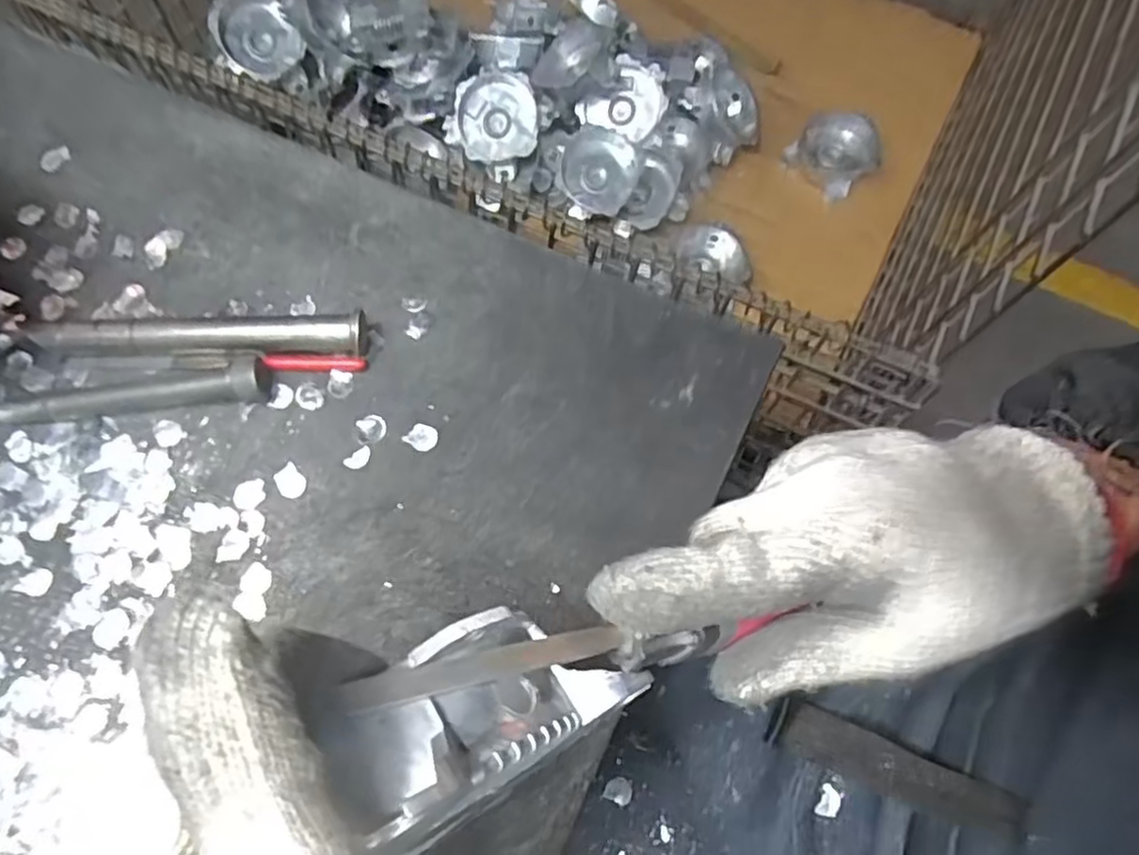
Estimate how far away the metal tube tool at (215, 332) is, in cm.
38.4
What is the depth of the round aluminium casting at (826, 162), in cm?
115.4
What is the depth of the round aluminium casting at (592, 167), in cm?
109.9
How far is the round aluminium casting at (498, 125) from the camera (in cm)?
108.3
